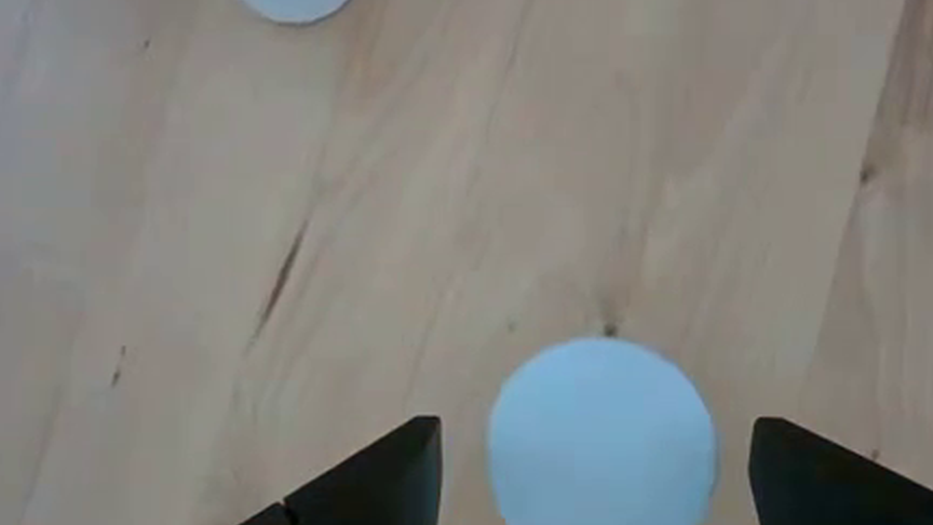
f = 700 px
Query: How far apart are the fingertips and the bottle at (601, 456)? I need it in metres. Leave out the unit.
Result: 0.007
